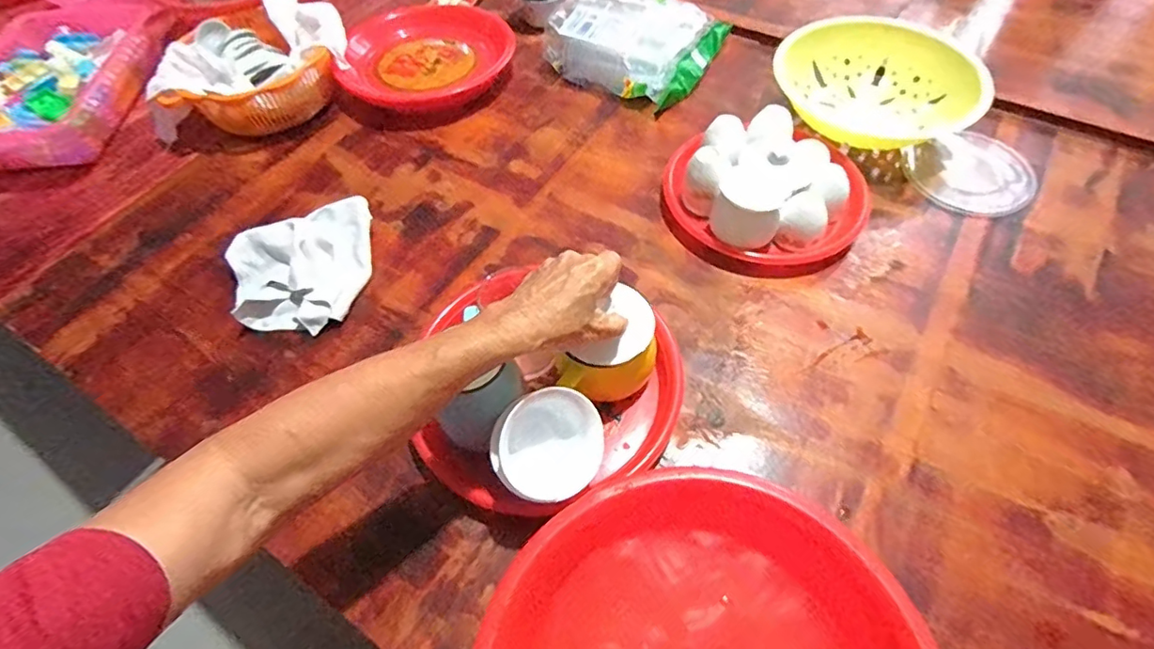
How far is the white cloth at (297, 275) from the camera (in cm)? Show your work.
Endpoints: (224, 258), (372, 258)
Actual size ≈ 16.6 cm
Apparent size = 372 − 224 = 148 px
Focal length ≈ 550 px
Depth = focal length × actual size / apparent size = 550 × 16.6 / 148 = 61.7 cm
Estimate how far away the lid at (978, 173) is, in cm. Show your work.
Endpoints: (902, 159), (1038, 186)
Actual size ≈ 16.9 cm
Apparent size = √((1038 − 902)² + (186 − 159)²) = 139 px
Depth = focal length × actual size / apparent size = 550 × 16.9 / 139 = 66.9 cm
